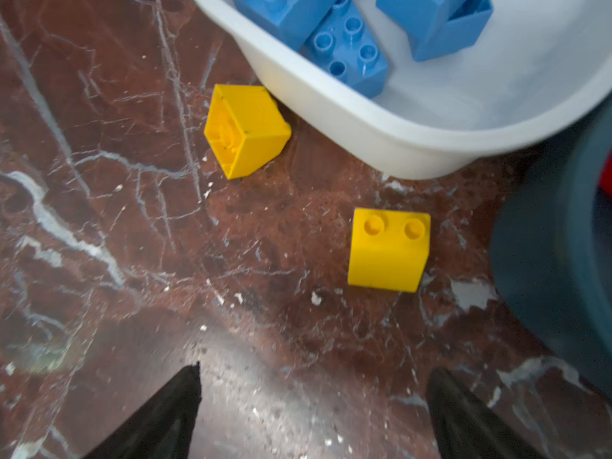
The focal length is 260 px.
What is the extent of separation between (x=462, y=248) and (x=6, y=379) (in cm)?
27.1

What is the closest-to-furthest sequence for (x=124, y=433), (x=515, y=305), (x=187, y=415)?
(x=124, y=433)
(x=187, y=415)
(x=515, y=305)

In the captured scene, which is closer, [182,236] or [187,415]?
[187,415]

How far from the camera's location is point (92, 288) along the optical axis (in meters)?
0.16

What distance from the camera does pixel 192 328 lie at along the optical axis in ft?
0.47

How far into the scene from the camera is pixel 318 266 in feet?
0.46

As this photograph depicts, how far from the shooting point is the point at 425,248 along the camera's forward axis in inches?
4.13

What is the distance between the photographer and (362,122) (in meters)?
0.08

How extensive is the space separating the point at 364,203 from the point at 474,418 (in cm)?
9.5

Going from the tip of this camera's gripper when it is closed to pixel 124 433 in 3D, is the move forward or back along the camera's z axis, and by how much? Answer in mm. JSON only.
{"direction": "back", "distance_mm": 30}

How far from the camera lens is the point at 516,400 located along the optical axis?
118mm

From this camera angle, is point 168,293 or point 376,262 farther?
point 168,293

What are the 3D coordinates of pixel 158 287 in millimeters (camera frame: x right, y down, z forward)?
(-86, 31, 151)

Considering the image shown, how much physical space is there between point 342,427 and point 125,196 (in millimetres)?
174

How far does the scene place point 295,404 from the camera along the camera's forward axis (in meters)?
0.13

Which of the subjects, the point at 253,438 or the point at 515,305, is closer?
the point at 515,305

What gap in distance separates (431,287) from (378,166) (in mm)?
62

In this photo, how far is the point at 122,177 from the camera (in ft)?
0.54

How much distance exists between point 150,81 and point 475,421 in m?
0.23

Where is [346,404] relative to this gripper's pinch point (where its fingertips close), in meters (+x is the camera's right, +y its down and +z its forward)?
(0.018, 0.030, 0.033)

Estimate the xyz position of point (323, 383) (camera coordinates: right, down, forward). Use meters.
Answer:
(0.009, 0.073, 0.131)

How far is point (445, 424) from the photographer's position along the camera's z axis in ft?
0.27

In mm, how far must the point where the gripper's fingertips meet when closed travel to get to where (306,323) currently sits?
42

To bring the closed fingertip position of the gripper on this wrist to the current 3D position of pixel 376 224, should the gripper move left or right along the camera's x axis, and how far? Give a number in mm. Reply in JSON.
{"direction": "right", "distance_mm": 27}

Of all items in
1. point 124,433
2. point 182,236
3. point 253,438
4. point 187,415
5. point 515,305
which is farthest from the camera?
point 182,236

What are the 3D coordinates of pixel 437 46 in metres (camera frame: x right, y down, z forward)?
(0.064, -0.084, 0.126)

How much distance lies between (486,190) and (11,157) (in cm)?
29.8
